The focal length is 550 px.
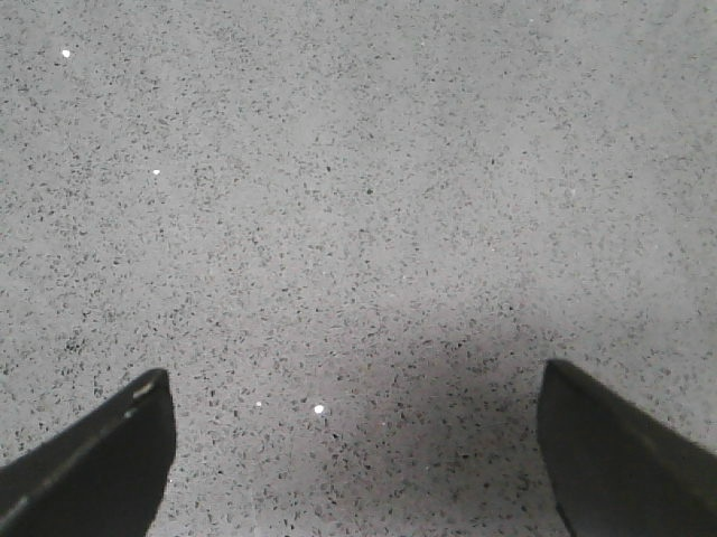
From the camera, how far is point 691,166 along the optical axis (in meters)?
0.320

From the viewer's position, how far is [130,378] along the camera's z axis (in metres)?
0.264

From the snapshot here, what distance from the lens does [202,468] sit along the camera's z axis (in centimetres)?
25.0

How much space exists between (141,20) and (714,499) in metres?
0.379

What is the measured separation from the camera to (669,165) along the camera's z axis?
320mm

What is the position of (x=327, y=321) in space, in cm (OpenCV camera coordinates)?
(-1.4, 3.3, 27.8)

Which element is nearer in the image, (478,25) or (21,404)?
(21,404)

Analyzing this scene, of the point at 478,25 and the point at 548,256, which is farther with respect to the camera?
the point at 478,25

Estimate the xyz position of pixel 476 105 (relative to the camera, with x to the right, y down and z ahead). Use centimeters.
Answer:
(7.3, -9.0, 33.3)

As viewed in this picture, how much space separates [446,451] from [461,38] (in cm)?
25.0

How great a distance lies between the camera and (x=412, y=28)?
355 mm

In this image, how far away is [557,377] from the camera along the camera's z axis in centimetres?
10.6

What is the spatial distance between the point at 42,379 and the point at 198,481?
90 mm

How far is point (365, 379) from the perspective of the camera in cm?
26.7

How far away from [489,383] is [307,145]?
0.535 ft

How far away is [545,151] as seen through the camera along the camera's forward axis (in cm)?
32.1

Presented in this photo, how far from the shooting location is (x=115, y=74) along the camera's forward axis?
333 millimetres

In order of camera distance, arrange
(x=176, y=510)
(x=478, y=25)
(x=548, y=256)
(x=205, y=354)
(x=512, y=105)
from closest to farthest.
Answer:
1. (x=176, y=510)
2. (x=205, y=354)
3. (x=548, y=256)
4. (x=512, y=105)
5. (x=478, y=25)

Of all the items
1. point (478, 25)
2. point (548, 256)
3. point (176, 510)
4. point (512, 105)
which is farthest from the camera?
point (478, 25)

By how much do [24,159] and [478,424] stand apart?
0.918ft

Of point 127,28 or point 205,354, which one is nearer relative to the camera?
point 205,354

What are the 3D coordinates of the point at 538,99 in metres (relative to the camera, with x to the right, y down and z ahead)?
(0.111, -0.095, 0.336)

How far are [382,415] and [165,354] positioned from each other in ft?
0.358
